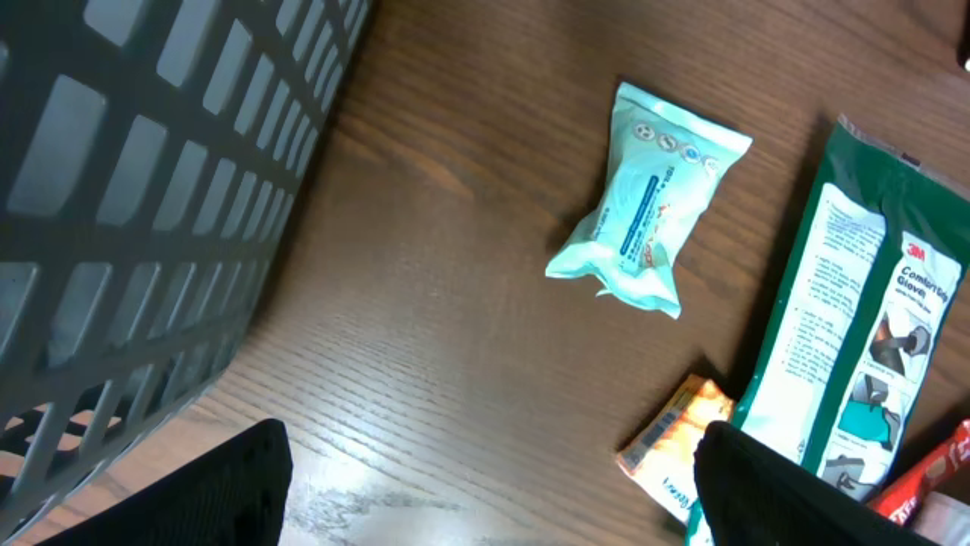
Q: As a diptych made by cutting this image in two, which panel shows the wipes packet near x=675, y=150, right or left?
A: Right.
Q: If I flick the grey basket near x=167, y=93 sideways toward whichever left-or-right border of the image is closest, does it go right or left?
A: Left.
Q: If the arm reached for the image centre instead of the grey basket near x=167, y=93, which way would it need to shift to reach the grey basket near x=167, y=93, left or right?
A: Left.
